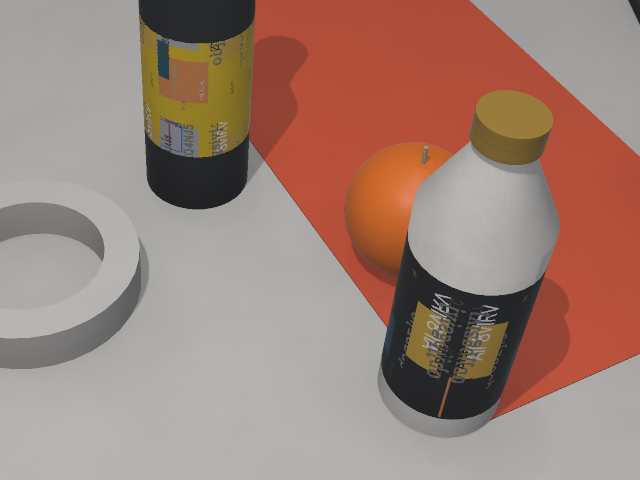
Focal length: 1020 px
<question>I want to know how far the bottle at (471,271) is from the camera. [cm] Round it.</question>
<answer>about 41cm</answer>
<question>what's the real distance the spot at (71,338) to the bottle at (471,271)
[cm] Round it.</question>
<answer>about 20cm</answer>
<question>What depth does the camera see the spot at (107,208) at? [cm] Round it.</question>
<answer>about 55cm</answer>
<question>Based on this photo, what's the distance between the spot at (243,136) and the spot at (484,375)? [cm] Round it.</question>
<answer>about 20cm</answer>
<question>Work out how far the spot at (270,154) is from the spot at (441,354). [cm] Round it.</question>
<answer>about 22cm</answer>
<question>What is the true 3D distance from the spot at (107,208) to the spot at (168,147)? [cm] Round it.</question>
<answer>about 5cm</answer>
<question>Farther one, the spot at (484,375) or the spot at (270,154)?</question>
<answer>the spot at (270,154)</answer>
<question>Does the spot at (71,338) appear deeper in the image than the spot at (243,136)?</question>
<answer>no</answer>
